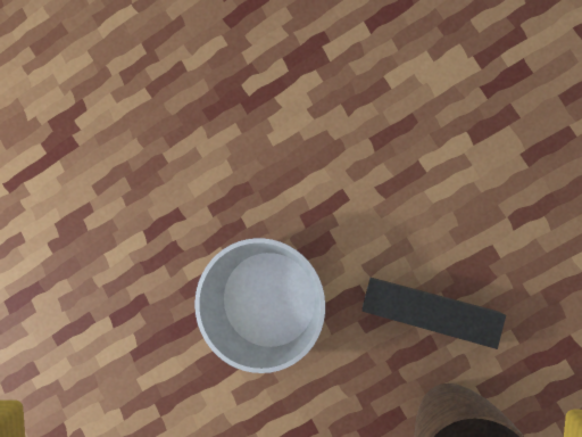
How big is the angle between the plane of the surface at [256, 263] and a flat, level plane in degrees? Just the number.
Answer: 0
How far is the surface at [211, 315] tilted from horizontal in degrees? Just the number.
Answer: 76
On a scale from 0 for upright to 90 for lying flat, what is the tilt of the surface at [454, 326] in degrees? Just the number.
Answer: 90
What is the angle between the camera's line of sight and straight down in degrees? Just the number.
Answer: 10
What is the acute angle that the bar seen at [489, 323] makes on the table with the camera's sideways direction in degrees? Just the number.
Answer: 14
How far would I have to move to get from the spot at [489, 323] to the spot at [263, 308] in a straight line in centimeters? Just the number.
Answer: 14.6
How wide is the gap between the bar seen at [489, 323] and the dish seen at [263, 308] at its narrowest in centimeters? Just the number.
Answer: 2.4
